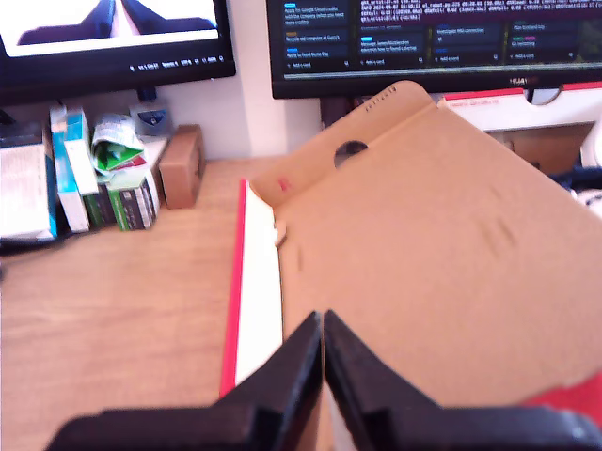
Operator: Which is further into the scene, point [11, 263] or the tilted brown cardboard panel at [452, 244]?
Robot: point [11, 263]
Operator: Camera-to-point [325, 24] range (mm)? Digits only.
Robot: 447
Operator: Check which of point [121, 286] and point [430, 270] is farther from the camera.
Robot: point [121, 286]
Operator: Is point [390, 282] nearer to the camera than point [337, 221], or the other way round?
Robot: point [390, 282]
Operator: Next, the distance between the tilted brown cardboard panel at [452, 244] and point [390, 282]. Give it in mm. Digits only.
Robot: 44
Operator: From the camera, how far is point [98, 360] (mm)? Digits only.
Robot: 296
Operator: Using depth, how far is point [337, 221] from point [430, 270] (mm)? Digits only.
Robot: 120
